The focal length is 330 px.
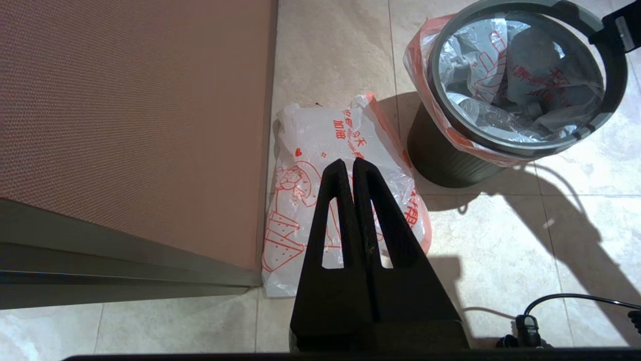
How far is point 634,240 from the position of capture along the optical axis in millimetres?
694

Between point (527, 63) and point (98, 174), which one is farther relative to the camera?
point (527, 63)

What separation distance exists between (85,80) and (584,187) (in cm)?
91.3

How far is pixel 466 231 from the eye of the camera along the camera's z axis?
701mm

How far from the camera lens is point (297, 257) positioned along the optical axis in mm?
580

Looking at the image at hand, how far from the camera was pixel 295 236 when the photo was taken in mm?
584

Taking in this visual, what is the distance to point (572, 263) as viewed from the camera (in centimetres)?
68.0

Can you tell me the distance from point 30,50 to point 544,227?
0.85 m

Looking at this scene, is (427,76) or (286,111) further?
(286,111)

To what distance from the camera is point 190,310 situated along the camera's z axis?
0.65 metres

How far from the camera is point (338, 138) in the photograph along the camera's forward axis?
630 millimetres

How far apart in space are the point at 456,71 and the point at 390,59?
1.104ft

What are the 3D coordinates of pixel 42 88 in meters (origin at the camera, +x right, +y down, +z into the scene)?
(-0.143, -0.049, 0.169)

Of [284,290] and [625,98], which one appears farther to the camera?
[625,98]

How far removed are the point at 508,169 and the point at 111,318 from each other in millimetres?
902

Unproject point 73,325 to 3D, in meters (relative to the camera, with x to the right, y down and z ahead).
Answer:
(-0.485, 0.281, 0.648)

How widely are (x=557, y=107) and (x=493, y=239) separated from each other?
29.2cm

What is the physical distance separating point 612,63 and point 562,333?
1.650 ft

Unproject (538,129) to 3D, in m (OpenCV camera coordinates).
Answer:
(0.331, -0.082, 0.488)

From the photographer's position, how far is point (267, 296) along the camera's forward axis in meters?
0.60

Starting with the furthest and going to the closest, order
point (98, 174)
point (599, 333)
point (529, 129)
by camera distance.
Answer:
1. point (599, 333)
2. point (529, 129)
3. point (98, 174)

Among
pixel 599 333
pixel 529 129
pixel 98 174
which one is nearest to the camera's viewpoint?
pixel 98 174

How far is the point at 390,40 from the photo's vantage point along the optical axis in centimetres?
86.0
